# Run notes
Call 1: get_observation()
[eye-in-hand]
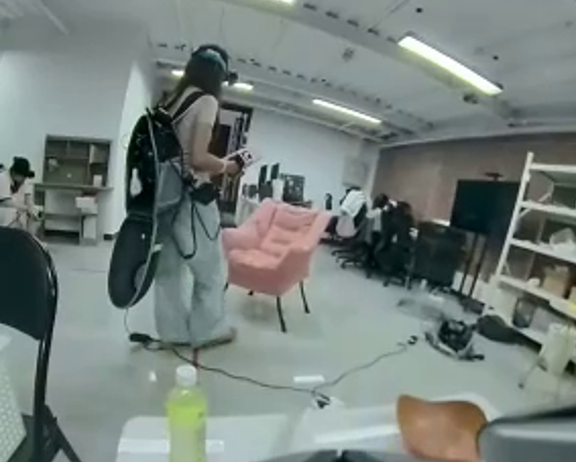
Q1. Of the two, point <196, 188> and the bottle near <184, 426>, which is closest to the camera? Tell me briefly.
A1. The closer one is the bottle near <184, 426>.

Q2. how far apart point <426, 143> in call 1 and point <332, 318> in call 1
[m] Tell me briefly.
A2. roughly 4.61 meters

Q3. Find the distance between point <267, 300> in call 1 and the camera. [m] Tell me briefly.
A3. About 2.60 meters from the camera.

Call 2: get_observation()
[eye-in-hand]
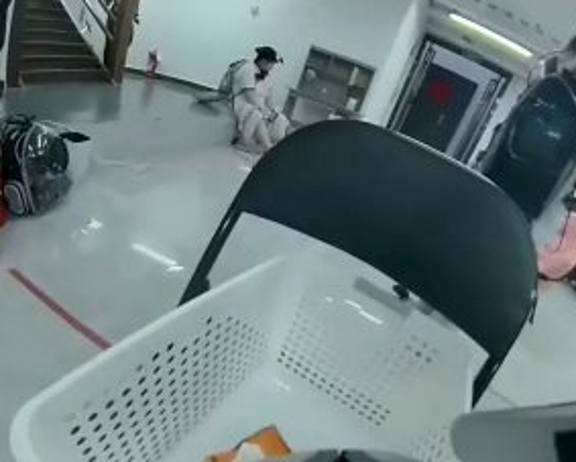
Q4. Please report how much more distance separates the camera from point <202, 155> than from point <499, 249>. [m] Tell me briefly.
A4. By about 2.35 meters.

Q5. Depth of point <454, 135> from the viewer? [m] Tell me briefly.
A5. Roughly 5.85 meters from the viewpoint.

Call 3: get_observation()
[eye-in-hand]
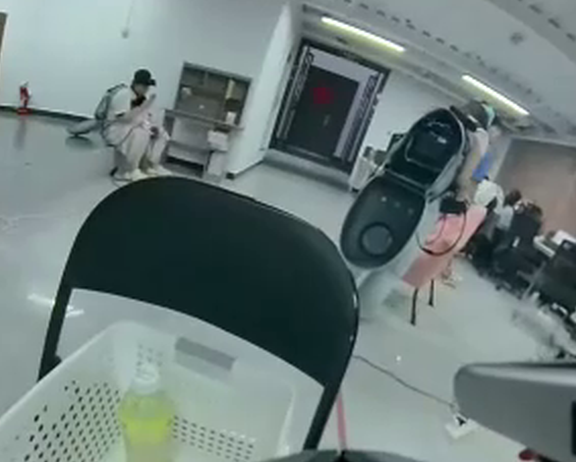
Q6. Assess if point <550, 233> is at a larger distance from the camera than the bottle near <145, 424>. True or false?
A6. True

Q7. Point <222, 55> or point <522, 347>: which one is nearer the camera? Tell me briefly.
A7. Point <522, 347> is closer.

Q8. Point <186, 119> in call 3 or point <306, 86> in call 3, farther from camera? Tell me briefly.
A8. It's point <306, 86> in call 3.

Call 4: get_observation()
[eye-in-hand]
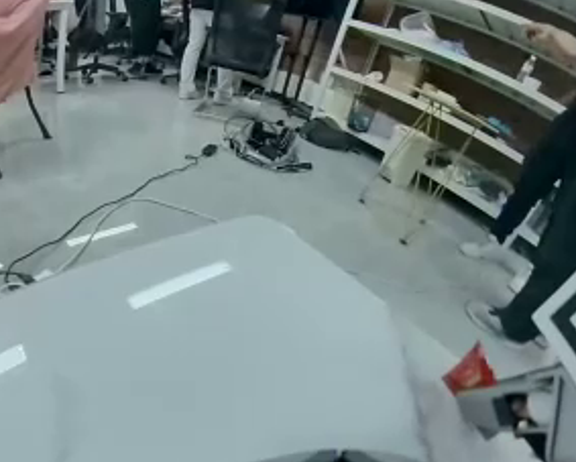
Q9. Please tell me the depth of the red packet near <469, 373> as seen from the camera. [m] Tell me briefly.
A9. 0.20 meters or so.

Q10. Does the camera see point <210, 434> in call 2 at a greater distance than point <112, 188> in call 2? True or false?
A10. False

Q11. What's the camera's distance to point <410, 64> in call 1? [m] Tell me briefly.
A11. Its depth is about 3.22 meters.

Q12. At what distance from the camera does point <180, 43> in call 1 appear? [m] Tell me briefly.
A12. Close to 4.35 meters.

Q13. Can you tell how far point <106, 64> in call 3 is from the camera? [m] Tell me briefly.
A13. 3.72 meters from the camera.

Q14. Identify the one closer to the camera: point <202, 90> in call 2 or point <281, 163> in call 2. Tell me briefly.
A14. It's point <281, 163> in call 2.

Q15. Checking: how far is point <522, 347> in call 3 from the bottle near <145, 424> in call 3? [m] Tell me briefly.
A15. They're about 2.74 meters apart.

